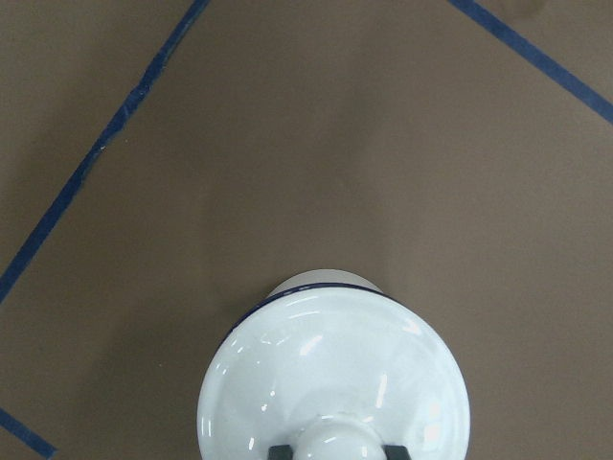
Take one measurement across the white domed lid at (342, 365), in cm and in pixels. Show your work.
Actual span ≈ 9.9 cm
Endpoints: (210, 365), (457, 365)
Span in the image = 457 - 210 = 247 px
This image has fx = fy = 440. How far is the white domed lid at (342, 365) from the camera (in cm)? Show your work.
Distance from the camera = focal length · actual span / span in the image = 440 · 9.9 / 247 = 17.6 cm
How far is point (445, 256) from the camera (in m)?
0.283
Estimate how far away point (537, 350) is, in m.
0.285
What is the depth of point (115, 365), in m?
0.293
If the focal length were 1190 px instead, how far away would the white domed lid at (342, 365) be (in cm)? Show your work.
Distance from the camera = focal length · actual span / span in the image = 1190 · 9.9 / 247 = 47.7 cm
